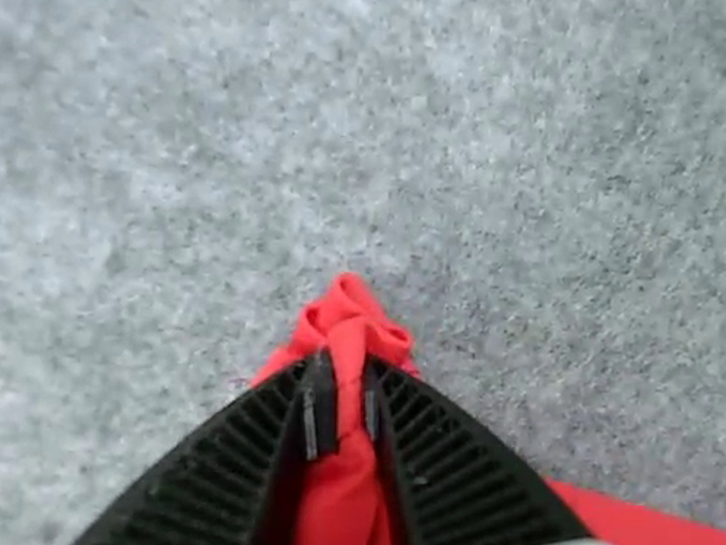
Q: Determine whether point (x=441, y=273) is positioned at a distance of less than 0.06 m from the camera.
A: no
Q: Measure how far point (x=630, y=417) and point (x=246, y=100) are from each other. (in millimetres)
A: About 100 mm apart.
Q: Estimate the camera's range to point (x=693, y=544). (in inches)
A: Close to 5.4 in.
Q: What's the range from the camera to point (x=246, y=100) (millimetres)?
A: It's about 120 mm away.
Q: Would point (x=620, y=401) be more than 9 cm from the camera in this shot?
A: yes
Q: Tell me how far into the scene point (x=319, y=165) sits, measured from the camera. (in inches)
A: Point (x=319, y=165) sits about 4.9 in away.
